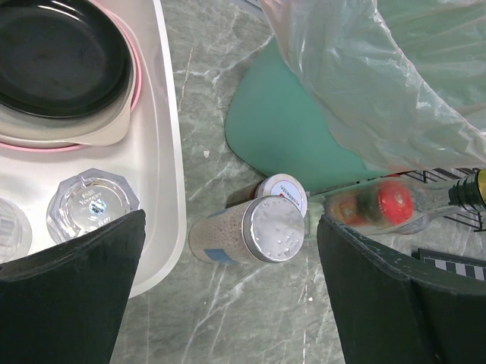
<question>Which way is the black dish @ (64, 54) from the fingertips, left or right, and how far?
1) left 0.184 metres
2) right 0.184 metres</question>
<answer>1)</answer>
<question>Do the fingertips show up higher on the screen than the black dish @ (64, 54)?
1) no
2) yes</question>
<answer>1)</answer>
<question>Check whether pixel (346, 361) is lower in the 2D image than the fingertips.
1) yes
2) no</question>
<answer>1)</answer>
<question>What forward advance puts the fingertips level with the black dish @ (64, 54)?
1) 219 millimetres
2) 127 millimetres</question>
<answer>1)</answer>
